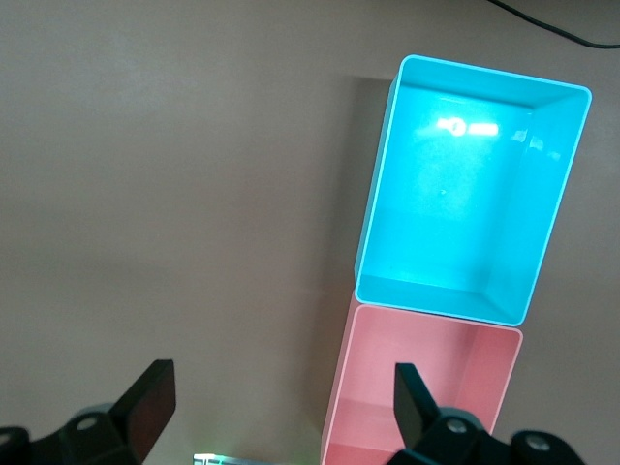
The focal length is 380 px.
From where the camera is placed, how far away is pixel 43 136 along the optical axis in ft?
1.84

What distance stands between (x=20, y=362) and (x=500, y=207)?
2.751ft

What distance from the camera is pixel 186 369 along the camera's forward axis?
640 millimetres

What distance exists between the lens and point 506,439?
26.38 inches

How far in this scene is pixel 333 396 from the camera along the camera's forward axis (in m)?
0.59

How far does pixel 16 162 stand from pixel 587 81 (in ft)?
2.84

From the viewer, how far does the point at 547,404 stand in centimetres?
65.5

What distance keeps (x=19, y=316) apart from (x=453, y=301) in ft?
2.31

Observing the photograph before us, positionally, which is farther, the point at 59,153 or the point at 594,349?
the point at 594,349

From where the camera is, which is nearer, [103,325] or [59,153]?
[59,153]

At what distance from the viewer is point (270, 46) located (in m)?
0.54

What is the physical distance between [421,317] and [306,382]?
0.23 meters

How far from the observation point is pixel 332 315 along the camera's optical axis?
620mm

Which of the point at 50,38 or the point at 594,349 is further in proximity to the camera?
the point at 594,349

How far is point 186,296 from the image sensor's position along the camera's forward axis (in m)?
0.61

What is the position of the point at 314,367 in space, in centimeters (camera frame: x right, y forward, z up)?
(0.3, 64.0, -22.8)

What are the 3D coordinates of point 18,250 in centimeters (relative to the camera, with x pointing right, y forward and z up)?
(-47.1, 59.6, -2.6)
